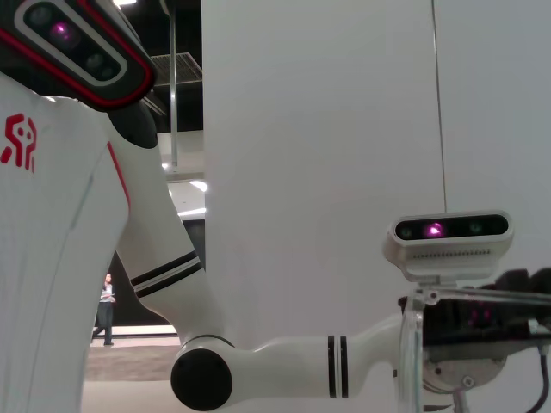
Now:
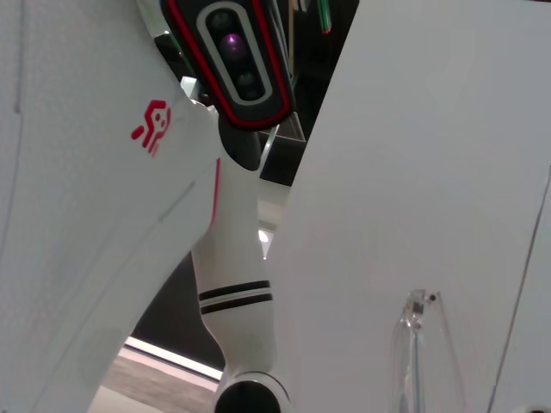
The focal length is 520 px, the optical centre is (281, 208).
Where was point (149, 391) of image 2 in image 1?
[152, 368]
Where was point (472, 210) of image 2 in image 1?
[375, 96]
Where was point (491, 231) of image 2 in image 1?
[398, 109]
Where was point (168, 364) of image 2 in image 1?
[160, 337]
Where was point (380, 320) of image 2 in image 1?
[328, 227]
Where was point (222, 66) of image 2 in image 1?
[64, 58]
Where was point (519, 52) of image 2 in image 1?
out of view
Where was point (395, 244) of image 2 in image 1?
[318, 154]
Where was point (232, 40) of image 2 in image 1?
[60, 29]
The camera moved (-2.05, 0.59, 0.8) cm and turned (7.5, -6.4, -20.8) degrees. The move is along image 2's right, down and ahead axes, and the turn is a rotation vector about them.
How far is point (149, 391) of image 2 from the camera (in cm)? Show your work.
Match in image 1: (152, 368)
Lens distortion: small
Corrected for the turn = (152, 368) rotated by (-7.5, 6.4, 20.8) degrees = (146, 391)
Parallax in x = 146 - 149 = -3 px, too small to triangulate
Depth ~ 409.1 cm
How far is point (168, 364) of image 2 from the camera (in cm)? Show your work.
Match in image 1: (160, 337)
Lens distortion: small
Corrected for the turn = (160, 337) rotated by (-7.5, 6.4, 20.8) degrees = (165, 364)
Parallax in x = 165 - 168 = -3 px, too small to triangulate
Depth ~ 446.4 cm
